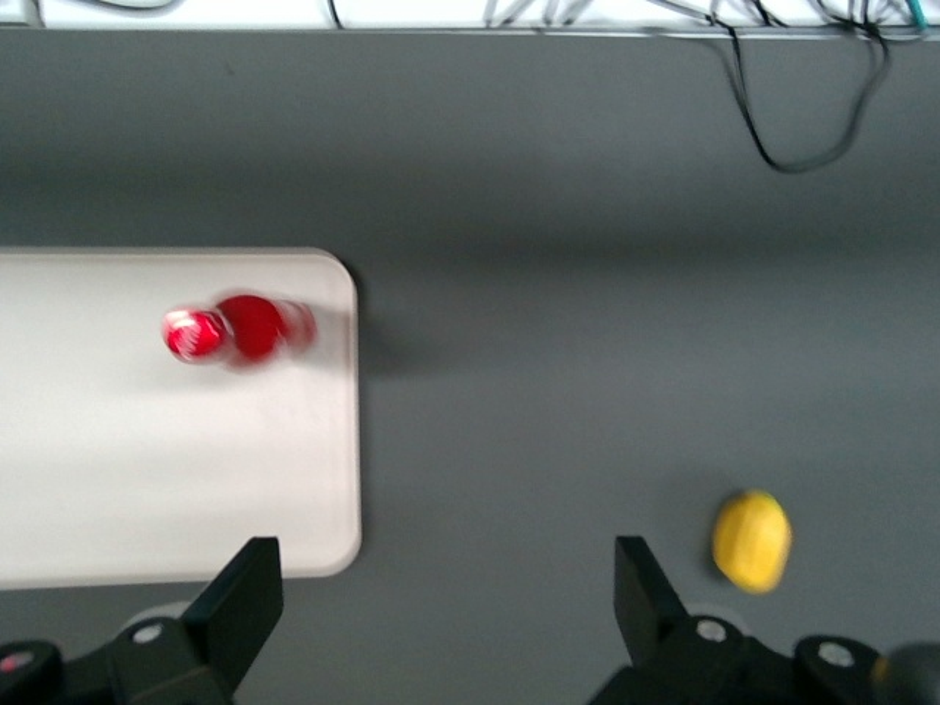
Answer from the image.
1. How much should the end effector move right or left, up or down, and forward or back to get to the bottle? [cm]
12.4 centimeters to the left, 4.4 centimeters up, 17.3 centimeters forward
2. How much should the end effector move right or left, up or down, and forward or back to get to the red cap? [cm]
13.8 centimeters to the left, 4.5 centimeters up, 14.4 centimeters forward
